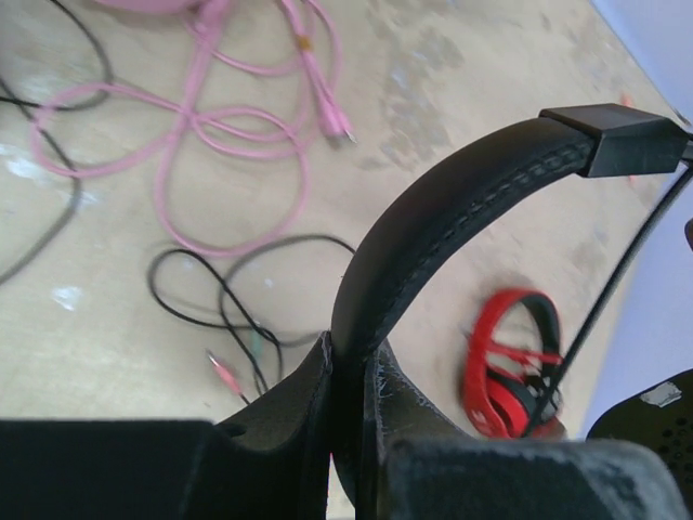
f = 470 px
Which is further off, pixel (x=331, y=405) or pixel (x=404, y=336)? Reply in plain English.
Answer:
Looks like pixel (x=404, y=336).
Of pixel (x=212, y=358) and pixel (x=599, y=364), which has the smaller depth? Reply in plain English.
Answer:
The closer one is pixel (x=212, y=358).
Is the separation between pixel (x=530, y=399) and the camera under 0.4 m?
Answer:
No
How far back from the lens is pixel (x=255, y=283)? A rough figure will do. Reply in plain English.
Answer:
Somewhere near 0.42 m.
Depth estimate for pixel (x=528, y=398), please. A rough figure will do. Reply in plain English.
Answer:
0.55 m.
